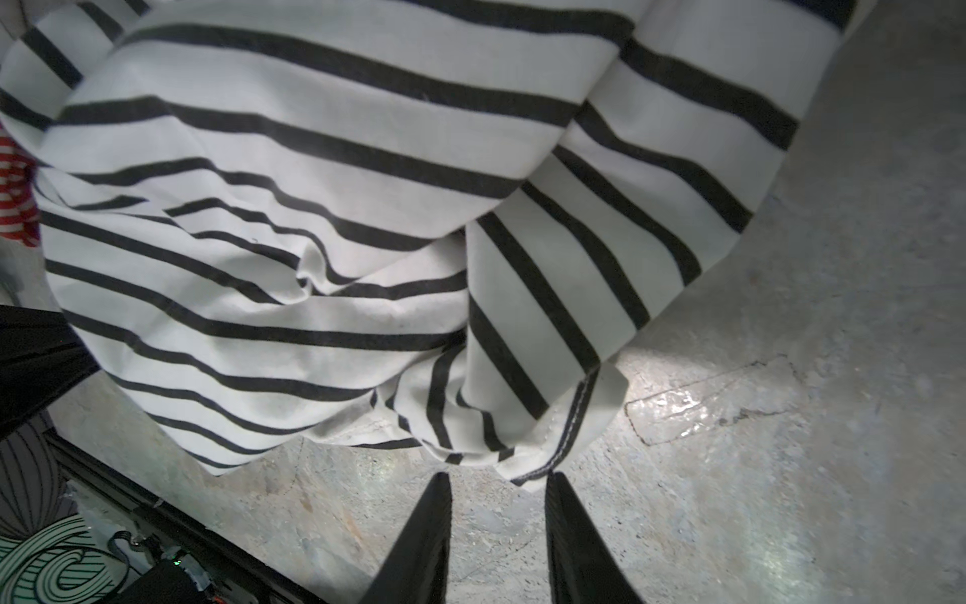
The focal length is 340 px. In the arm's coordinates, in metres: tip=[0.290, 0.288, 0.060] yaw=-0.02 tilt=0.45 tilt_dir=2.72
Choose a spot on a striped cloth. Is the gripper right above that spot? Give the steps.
Striped cloth: at (377, 210)
Where the gripper would land: (542, 390)
Error right in the picture: about -0.031 m
Error up in the picture: about 0.070 m
Picture right, in the arm's axes = (cos(yaw), sin(yaw)) = (cos(-0.02), sin(-0.02)) = (1.000, -0.020)
Picture up, in the arm's axes = (-sin(yaw), cos(yaw)) = (0.020, 1.000)
Move = error right * picture right + error up * picture up = -0.031 * (1.000, -0.020) + 0.070 * (0.020, 1.000) = (-0.030, 0.071) m
Goal = tip + move = (0.290, 0.288) + (-0.030, 0.071) = (0.260, 0.359) m
Length of the move = sqrt((-0.030)^2 + 0.071^2) = 0.077 m
Lined up (within 0.02 m)? 0.077 >= 0.02, so no
